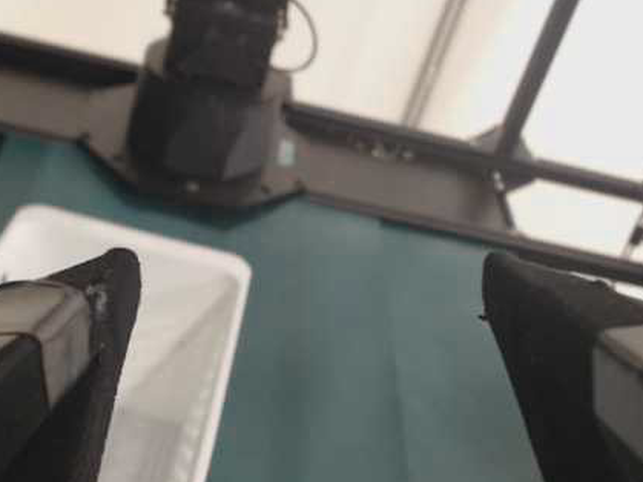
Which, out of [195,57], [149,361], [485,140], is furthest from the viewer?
[485,140]

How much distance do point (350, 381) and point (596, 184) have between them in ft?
1.471

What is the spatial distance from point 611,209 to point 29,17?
886 mm

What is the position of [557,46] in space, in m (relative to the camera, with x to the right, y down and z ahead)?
(0.232, -0.190, 0.950)

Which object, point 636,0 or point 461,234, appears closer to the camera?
point 461,234

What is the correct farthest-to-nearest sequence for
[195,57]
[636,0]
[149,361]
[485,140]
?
[636,0]
[485,140]
[195,57]
[149,361]

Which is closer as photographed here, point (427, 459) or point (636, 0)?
point (427, 459)

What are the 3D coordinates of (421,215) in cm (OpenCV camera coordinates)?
(9.1, -2.3, 89.1)

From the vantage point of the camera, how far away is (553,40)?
0.947 m

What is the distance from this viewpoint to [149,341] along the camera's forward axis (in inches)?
23.80

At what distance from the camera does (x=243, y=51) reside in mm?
788

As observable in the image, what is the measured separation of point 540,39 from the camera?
3.119 ft

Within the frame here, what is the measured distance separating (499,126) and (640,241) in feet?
0.621

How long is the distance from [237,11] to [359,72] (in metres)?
0.683

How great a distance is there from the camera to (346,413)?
0.682m

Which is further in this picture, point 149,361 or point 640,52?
point 640,52

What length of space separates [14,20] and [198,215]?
2.574 ft

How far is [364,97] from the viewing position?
145.7 centimetres

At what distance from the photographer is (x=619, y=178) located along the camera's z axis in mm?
1046

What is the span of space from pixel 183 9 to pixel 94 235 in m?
0.254

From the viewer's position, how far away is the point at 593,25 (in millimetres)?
1390

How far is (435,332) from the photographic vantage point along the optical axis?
30.88 inches

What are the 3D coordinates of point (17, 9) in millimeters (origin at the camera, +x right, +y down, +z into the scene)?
(-446, -339, 1434)
